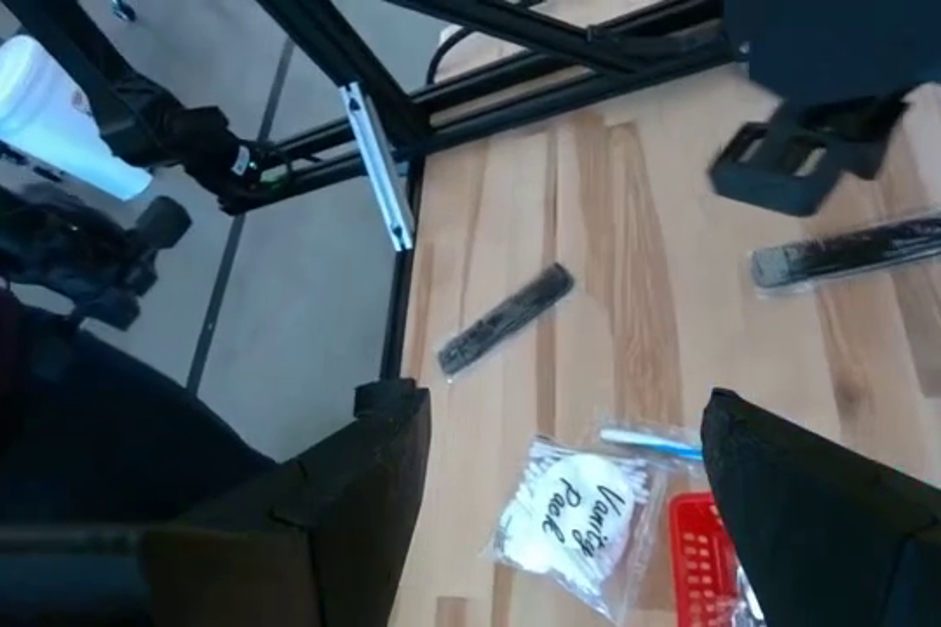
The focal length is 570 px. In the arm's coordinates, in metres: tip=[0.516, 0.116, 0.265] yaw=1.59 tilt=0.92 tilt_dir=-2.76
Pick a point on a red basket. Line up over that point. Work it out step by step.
Red basket: pixel (704, 556)
Where the gripper would land: (732, 543)
Offset right in the image ≈ -0.014 m
Offset up in the image ≈ -0.008 m
Image right, in the arm's axes = (cos(yaw), sin(yaw)) = (cos(1.59), sin(1.59)) = (-0.019, 1.000)
Image up, in the arm's axes = (-sin(yaw), cos(yaw)) = (-1.000, -0.019)
Move = offset right × image right + offset up × image up = -0.014 × (-0.019, 1.000) + (-0.008) × (-1.000, -0.019) = (0.008, -0.014) m
Target = tip + move = (0.516, 0.116) + (0.008, -0.014) = (0.524, 0.102) m
Distance to move = √(0.008² + (-0.014)²) = 0.016 m
Lined up to begin with (within 0.02 m)? 0.016 < 0.02, so yes
